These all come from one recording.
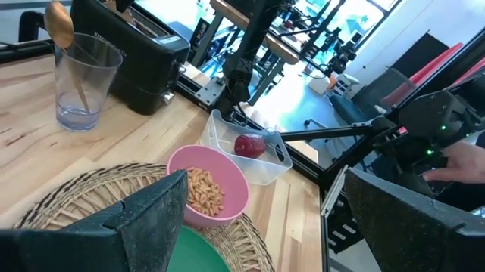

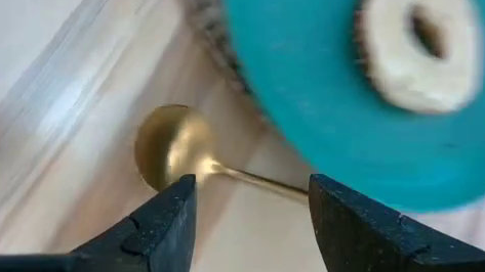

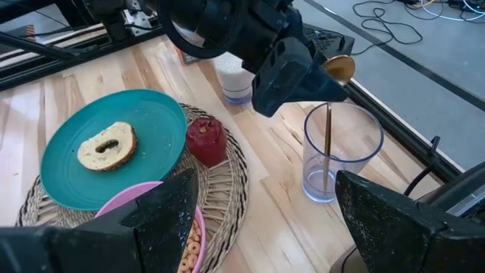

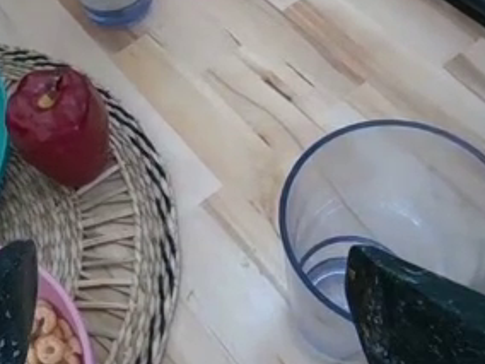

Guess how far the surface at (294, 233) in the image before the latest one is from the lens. Around 14in
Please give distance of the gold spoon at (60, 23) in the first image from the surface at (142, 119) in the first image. Around 10in
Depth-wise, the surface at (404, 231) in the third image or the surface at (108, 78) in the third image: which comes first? The surface at (404, 231) in the third image
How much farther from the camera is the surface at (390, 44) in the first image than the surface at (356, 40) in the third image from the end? 164in
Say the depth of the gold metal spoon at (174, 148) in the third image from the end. Around 6in
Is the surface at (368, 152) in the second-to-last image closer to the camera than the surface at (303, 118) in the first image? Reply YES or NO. YES
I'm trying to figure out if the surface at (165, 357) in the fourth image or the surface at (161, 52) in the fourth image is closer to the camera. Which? The surface at (165, 357) in the fourth image
